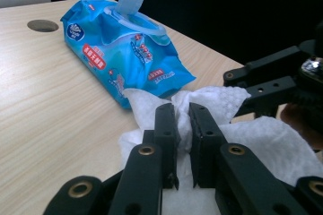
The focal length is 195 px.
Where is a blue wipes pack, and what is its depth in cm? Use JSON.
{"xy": [124, 49], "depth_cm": 24.1}
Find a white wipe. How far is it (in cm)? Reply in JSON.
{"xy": [204, 101], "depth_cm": 12.1}
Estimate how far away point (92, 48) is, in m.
0.278
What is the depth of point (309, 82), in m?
0.125
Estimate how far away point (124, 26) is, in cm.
24.9
